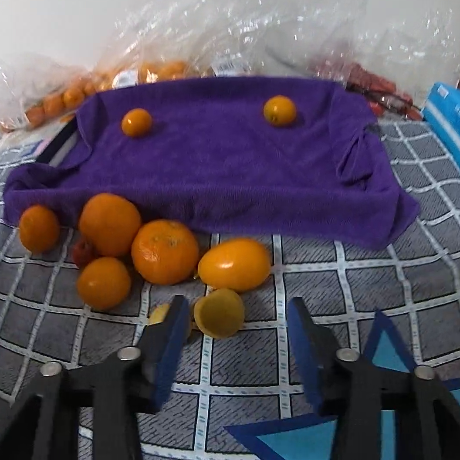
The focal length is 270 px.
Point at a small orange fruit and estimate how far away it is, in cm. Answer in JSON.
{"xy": [165, 248], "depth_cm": 15.2}
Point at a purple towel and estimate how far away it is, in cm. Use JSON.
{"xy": [211, 167], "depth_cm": 22.8}
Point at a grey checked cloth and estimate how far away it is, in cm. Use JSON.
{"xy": [453, 319], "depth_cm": 12.7}
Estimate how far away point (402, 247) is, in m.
0.171
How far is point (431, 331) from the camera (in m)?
0.129
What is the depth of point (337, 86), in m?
0.266
